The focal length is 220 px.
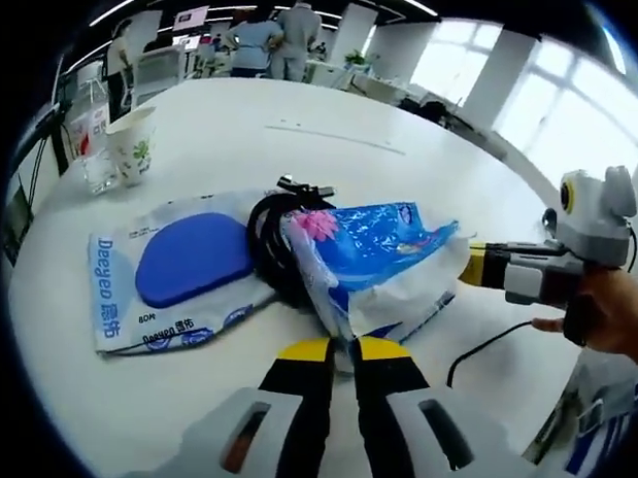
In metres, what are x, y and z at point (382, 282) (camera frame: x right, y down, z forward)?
(0.034, 0.023, 0.112)

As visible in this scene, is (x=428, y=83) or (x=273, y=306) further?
(x=428, y=83)

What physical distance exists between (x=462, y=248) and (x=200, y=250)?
0.655 ft

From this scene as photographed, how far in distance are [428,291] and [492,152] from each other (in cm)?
258.4

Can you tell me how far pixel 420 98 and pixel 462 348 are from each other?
3.234m

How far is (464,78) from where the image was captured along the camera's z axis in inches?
79.34

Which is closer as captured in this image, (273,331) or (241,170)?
(273,331)

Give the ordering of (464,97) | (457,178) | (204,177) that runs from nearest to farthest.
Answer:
(204,177) → (457,178) → (464,97)

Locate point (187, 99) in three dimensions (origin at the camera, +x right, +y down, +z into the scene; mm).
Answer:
(-376, -388, 434)

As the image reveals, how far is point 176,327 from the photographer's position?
115 mm

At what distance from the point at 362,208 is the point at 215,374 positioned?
0.507 ft

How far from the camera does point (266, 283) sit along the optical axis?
0.156 metres

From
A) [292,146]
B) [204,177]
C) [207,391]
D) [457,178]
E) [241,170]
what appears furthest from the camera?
[457,178]

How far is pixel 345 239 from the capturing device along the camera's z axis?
0.136 m

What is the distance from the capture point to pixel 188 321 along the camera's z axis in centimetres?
12.1

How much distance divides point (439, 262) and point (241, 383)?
155 mm

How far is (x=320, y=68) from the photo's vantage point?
2197 mm

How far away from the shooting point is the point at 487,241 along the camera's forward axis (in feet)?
0.940

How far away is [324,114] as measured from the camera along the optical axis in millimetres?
472

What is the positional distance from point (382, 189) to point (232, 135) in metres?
0.255

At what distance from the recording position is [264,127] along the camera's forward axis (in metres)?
0.352

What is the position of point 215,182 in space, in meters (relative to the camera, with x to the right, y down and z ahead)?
(-0.120, -0.065, 0.228)
